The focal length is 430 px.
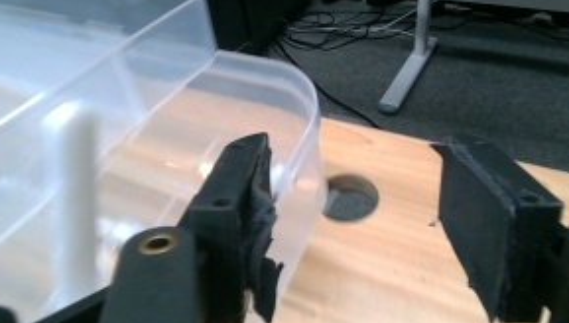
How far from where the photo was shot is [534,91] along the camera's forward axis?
139.7 centimetres

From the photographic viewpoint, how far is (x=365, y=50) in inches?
67.72

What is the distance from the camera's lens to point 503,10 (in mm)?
1726

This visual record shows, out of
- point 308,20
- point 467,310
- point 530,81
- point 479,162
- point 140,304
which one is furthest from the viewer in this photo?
point 308,20

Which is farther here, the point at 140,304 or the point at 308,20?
the point at 308,20

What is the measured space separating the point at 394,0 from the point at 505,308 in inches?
81.30

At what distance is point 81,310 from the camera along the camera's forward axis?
0.224 ft

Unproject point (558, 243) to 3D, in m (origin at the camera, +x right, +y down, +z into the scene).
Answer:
(0.045, 0.014, 0.068)

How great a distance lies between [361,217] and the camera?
1.045ft

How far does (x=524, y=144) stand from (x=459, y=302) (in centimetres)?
117.1

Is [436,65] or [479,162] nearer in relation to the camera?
[479,162]

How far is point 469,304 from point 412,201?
8.5 cm

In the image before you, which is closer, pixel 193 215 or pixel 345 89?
pixel 193 215

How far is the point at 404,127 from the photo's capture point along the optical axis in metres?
1.367

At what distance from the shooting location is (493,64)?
154.3 cm

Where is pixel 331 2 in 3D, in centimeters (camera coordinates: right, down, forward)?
(23.6, -79.0, 207.4)

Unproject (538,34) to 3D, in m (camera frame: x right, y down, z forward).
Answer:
(1.044, -0.522, 1.641)

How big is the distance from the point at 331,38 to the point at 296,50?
0.550 ft

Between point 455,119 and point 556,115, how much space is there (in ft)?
1.050

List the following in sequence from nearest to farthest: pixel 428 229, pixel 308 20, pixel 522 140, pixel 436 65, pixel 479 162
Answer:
pixel 479 162 < pixel 428 229 < pixel 522 140 < pixel 436 65 < pixel 308 20

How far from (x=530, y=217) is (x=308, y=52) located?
1.758 meters

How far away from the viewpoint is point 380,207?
32.0 cm

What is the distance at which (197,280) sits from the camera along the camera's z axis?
6.3cm
